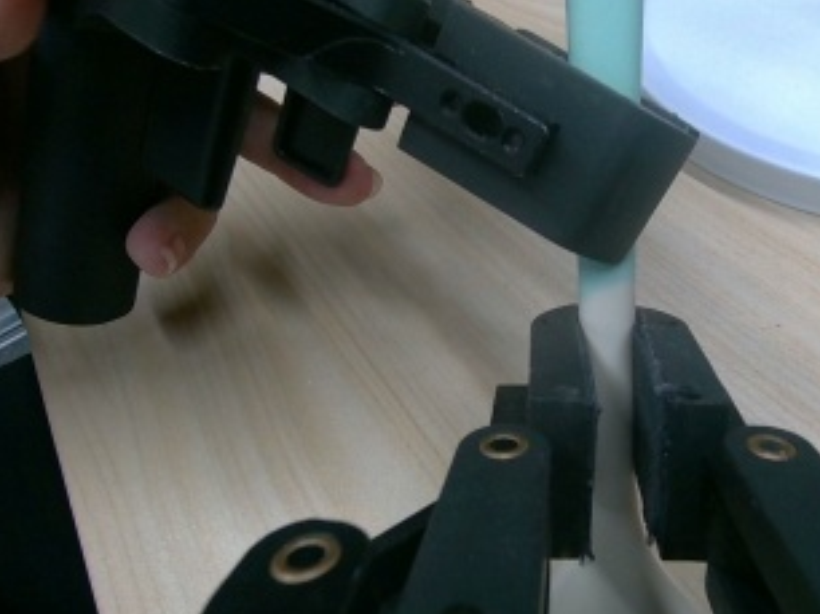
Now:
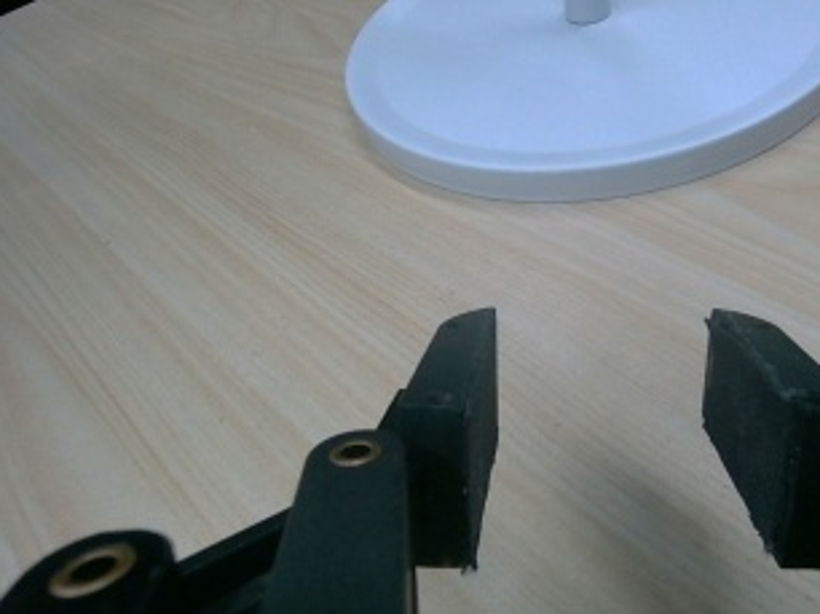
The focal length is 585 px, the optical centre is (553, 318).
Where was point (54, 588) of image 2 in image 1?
on the gripper
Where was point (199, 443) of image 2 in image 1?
hidden
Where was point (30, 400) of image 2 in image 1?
[295, 364]
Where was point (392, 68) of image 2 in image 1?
[669, 32]
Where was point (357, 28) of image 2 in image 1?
out of view
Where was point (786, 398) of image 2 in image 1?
on the gripper
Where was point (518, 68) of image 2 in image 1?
out of view
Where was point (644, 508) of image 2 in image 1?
out of view
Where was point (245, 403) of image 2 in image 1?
hidden
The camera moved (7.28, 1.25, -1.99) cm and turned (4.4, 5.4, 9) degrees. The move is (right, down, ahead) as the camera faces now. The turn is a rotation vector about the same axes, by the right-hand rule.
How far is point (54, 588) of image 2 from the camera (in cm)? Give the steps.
Match in image 1: it moves with the camera, so can't triangulate
Estimated depth ≈ 5.1 cm
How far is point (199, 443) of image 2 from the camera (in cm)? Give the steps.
Match in image 1: hidden, so can't triangulate
Estimated depth ≈ 15.3 cm
